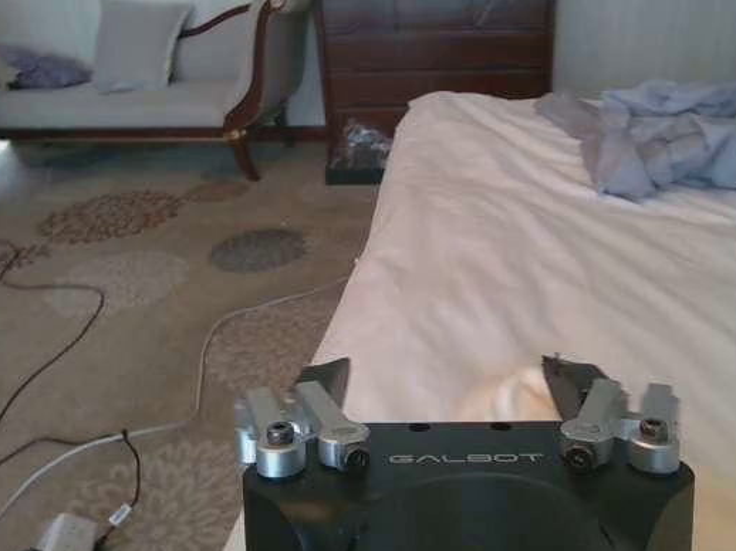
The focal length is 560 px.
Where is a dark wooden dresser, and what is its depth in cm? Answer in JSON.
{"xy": [395, 43], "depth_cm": 268.7}
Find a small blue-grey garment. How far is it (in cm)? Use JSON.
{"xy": [661, 132], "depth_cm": 85.4}
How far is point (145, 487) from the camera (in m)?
1.113
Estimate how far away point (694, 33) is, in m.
3.032
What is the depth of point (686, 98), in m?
0.936
